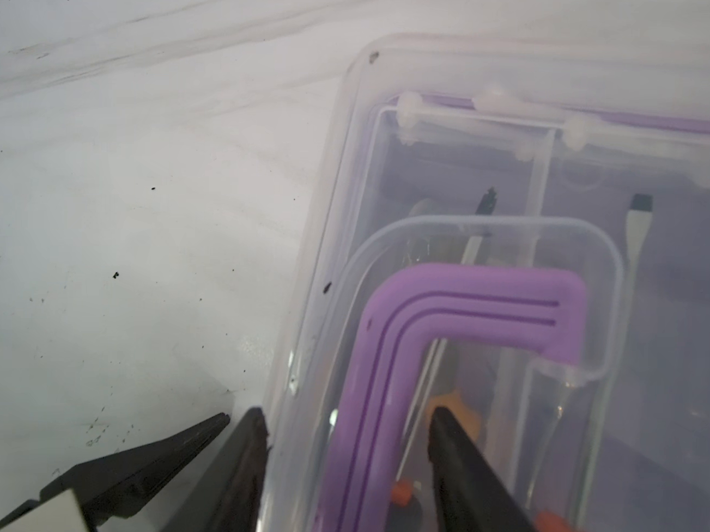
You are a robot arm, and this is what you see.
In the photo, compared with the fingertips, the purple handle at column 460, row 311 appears higher.
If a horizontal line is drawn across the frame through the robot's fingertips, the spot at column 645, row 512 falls below it.
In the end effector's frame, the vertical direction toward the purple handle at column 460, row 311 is up.
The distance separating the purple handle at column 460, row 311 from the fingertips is 42 millimetres.
